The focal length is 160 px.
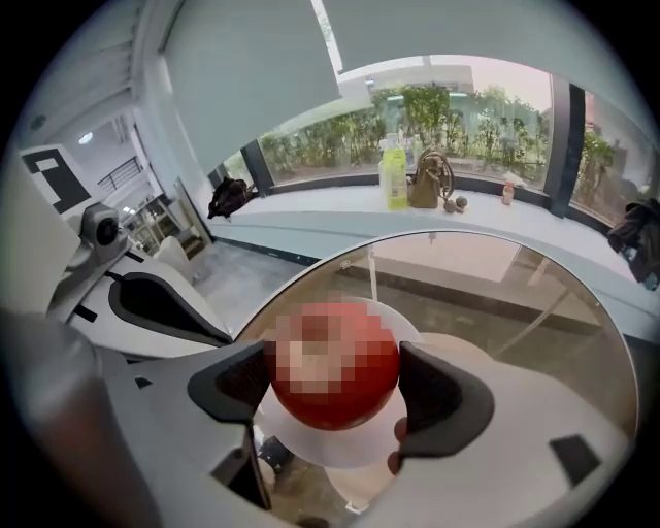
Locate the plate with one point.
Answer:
(330, 451)

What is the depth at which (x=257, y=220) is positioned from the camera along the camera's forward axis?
97.4cm

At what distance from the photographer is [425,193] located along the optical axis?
423mm

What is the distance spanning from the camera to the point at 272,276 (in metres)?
1.091

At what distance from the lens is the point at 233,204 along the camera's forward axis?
114.0cm

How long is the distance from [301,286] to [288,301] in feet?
0.103

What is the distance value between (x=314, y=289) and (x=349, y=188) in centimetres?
72.8

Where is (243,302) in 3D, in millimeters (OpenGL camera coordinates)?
(-587, -259, -959)

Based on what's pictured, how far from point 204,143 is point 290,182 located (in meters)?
1.041

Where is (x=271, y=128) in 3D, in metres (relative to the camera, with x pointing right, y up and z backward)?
(-0.330, 0.761, -0.676)

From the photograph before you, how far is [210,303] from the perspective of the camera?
1034mm

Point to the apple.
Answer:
(333, 356)

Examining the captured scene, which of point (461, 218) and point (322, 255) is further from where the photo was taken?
point (322, 255)

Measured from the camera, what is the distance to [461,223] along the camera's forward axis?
0.369m

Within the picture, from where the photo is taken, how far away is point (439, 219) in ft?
1.327

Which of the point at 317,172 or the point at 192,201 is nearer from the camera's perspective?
the point at 317,172

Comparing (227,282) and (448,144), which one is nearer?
(448,144)

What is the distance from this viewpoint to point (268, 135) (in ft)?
3.000

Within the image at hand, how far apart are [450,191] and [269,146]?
1242 mm
